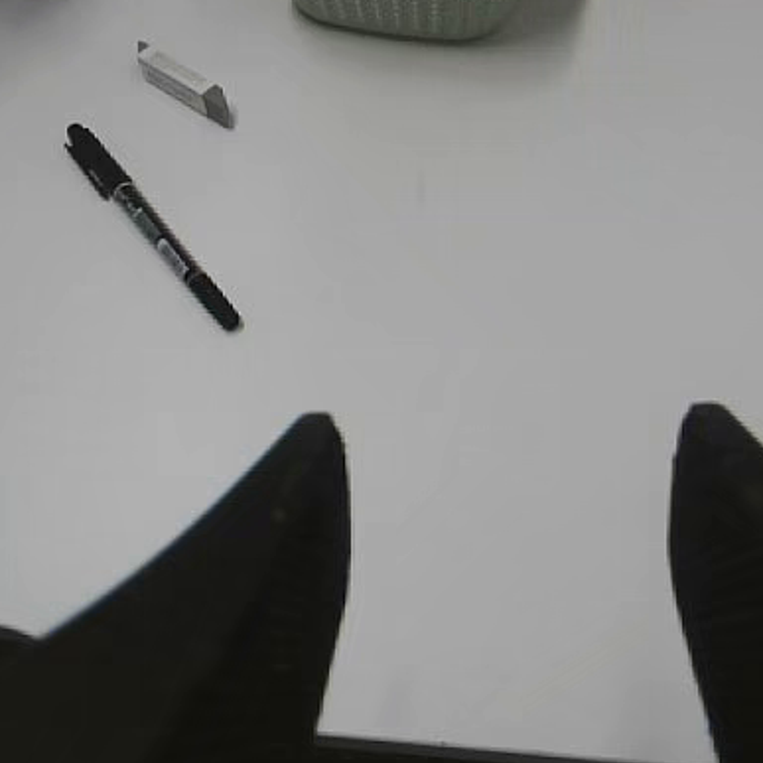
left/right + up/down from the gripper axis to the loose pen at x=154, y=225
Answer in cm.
left: 14.9 cm, then down: 7.5 cm
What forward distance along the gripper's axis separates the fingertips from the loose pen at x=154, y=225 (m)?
about 0.290 m
